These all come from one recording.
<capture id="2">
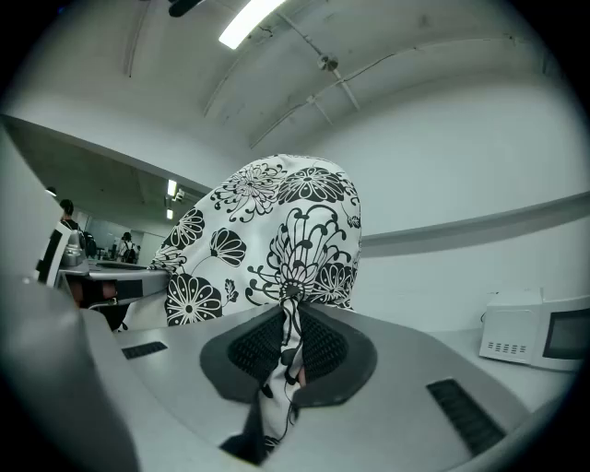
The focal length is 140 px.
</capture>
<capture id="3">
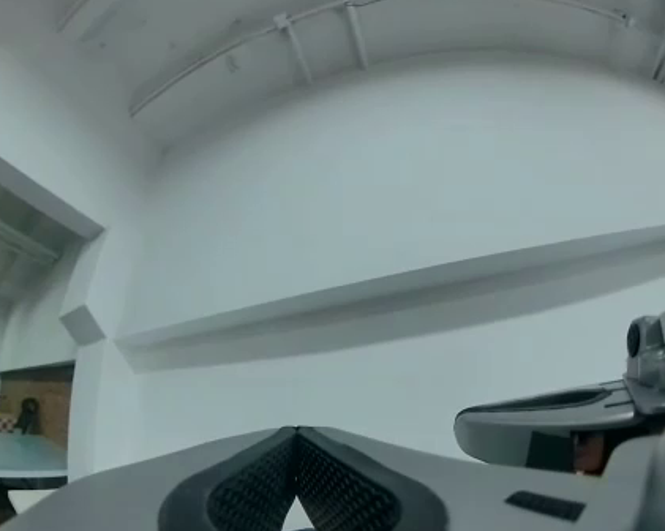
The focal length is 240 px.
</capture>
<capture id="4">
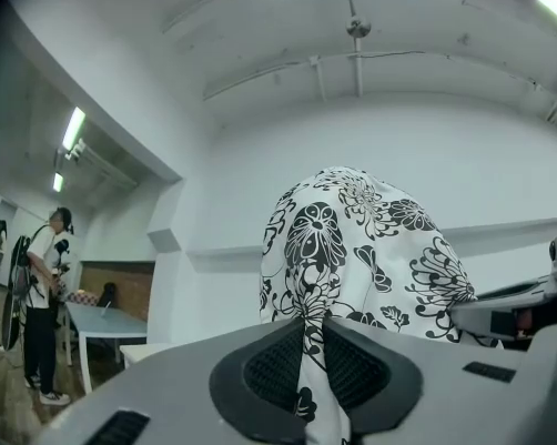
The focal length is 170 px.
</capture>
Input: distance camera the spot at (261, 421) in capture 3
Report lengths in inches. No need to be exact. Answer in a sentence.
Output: From the lens, the spot at (261, 421) in capture 3 is about 27 inches away.
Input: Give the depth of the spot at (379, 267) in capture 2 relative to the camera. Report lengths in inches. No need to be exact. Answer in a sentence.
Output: The spot at (379, 267) in capture 2 sits 21 inches from the camera.
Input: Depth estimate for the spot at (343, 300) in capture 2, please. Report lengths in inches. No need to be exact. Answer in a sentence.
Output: The estimated depth of the spot at (343, 300) in capture 2 from the camera is 4 inches.
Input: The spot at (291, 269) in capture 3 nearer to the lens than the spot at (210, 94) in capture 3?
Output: Yes.
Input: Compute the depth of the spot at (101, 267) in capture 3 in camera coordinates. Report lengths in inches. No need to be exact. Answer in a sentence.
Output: Measured from the camera, the spot at (101, 267) in capture 3 is 36 inches away.
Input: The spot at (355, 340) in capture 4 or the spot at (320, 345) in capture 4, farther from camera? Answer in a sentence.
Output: Of the spot at (355, 340) in capture 4 and the spot at (320, 345) in capture 4, the one farther from the camera is the spot at (320, 345) in capture 4.
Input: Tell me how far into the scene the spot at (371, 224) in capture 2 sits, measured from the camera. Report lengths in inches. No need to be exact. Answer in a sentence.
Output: The spot at (371, 224) in capture 2 has a depth from the camera of 23 inches.
